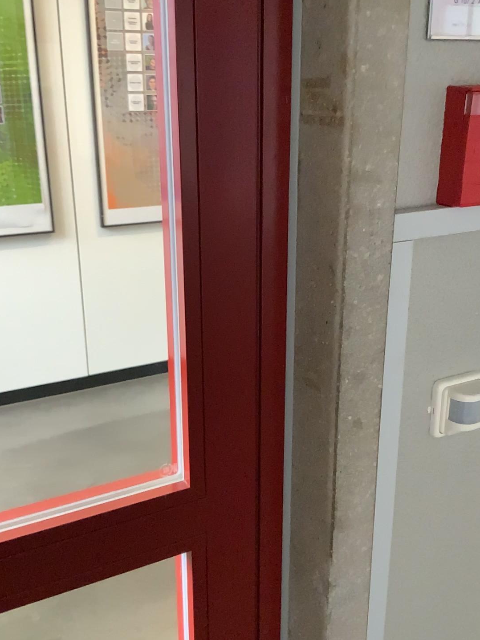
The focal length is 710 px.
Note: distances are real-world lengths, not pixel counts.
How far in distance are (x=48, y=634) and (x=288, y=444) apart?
1573 millimetres

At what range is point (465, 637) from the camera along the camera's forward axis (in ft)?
3.89

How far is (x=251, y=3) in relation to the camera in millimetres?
725

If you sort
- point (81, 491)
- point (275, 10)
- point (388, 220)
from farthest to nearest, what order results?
point (81, 491)
point (388, 220)
point (275, 10)

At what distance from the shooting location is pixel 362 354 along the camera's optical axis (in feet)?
2.88

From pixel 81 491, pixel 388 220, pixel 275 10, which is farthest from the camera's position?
pixel 81 491

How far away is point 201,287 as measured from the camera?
80 cm

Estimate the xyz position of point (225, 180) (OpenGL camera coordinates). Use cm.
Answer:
(-2, 15, -77)

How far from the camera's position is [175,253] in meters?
0.77

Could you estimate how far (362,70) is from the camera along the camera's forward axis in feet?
2.49

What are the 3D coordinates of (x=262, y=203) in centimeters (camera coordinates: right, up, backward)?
(2, 13, -80)

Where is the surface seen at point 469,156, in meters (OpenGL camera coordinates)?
(0.27, 0.19, -0.83)

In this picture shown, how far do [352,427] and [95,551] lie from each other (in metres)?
0.34

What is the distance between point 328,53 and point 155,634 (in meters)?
1.95

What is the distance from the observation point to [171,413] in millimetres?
838

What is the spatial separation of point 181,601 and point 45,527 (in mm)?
248

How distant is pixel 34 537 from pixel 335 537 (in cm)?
37

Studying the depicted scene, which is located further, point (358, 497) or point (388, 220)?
point (358, 497)

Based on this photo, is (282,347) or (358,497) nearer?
(282,347)

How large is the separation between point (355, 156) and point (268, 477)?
1.32 ft

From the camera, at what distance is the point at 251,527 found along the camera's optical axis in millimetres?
926

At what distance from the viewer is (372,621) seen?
3.42 ft
